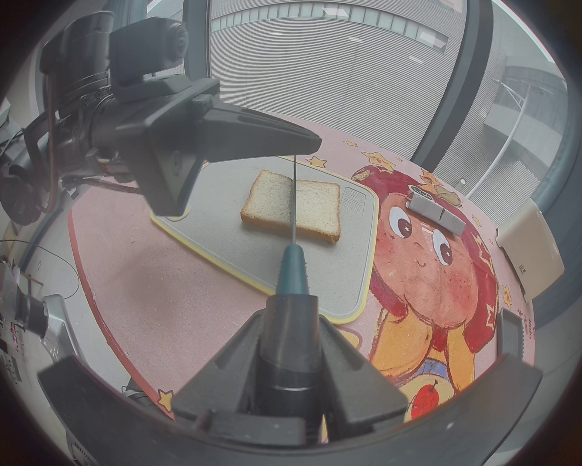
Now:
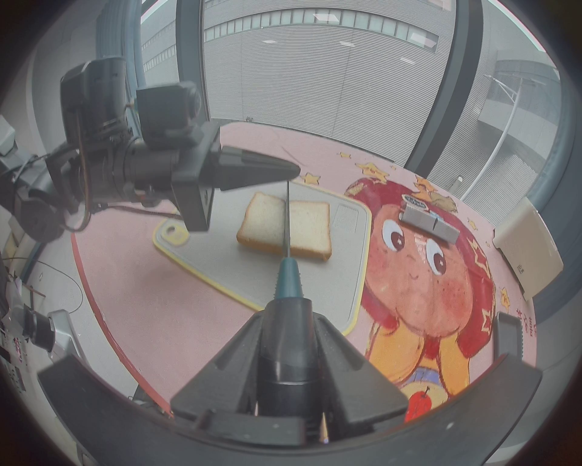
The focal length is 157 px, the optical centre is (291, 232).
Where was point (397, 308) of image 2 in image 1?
[406, 295]
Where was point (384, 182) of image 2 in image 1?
[390, 171]
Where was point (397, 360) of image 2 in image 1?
[407, 349]
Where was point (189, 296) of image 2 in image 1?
[186, 274]
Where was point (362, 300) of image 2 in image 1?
[371, 284]
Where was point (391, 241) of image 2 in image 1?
[398, 227]
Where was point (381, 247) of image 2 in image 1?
[388, 233]
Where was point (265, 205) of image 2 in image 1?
[271, 183]
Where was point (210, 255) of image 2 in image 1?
[211, 231]
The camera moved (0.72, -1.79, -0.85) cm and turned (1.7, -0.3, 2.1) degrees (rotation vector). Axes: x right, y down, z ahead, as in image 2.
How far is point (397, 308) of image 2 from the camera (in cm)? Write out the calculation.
Match in image 1: (406, 295)
Lens distortion: too large to triangulate
Depth ≈ 13.9 cm
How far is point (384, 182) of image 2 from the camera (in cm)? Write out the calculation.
Match in image 1: (390, 171)
Lens distortion: too large to triangulate
Depth ≈ 29.5 cm
